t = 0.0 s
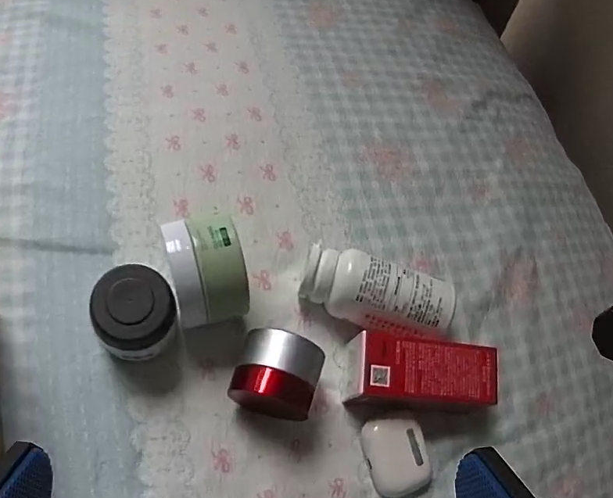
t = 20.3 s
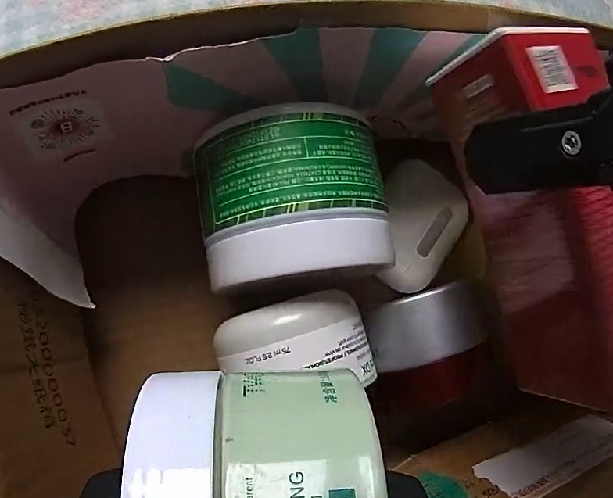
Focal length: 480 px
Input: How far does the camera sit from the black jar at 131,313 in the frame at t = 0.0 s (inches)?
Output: I'd say 10.4 inches.
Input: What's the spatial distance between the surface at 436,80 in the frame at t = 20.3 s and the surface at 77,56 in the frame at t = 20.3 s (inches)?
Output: Around 4.5 inches, point to point.
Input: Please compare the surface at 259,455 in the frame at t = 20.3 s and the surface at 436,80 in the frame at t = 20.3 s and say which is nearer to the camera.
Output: The surface at 259,455 in the frame at t = 20.3 s is in front.
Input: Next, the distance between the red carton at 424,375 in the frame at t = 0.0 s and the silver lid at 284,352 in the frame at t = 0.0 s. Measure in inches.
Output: Approximately 3.7 inches.
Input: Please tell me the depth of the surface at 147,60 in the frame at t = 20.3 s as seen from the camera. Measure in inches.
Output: 4.9 inches, roughly.
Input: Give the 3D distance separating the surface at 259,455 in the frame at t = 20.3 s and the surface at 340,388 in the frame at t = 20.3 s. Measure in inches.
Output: 0.9 inches or so.
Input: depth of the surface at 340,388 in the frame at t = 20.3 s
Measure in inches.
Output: That's 3.6 inches.
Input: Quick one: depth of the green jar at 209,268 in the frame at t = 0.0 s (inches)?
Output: Estimated at 10.7 inches.
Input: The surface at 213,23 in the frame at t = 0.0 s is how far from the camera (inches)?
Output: Its depth is about 17.7 inches.
